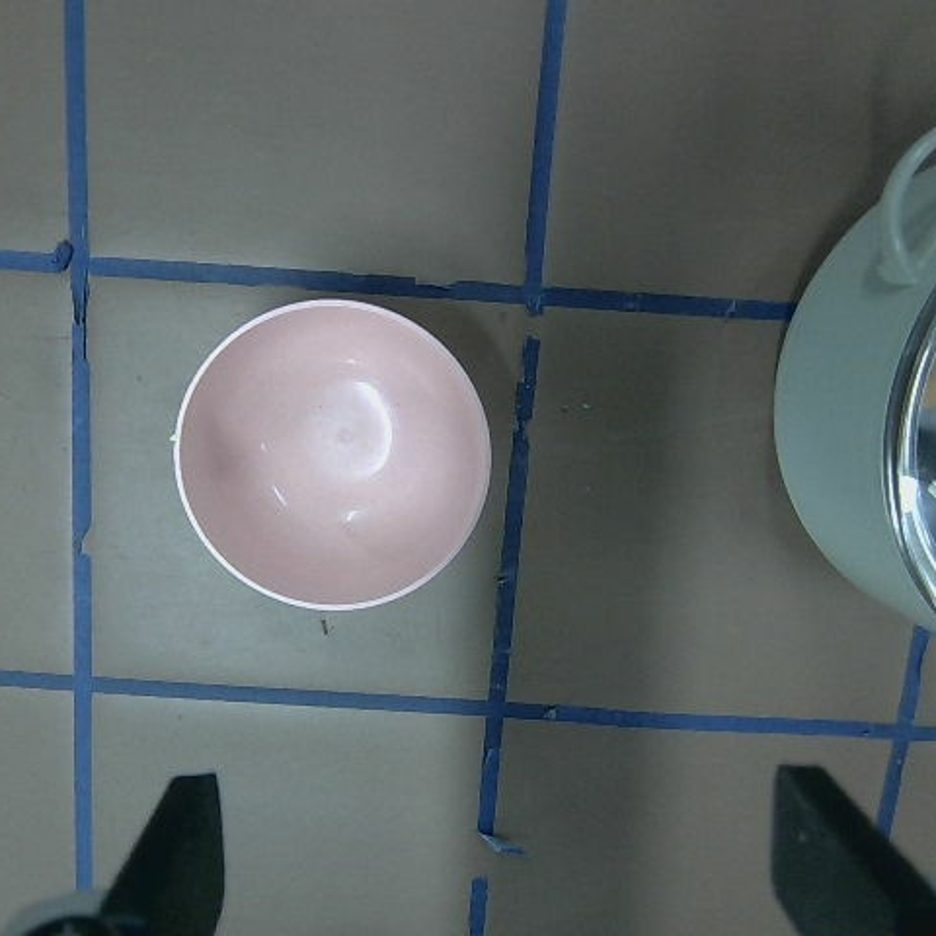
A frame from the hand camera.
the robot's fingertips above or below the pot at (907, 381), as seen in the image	Below
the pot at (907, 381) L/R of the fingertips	Right
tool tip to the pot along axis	20.3 cm
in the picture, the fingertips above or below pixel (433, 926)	Above
